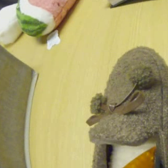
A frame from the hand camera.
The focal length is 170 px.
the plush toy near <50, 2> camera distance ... 0.37 m.
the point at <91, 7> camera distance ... 0.43 m.
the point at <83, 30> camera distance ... 0.37 m.
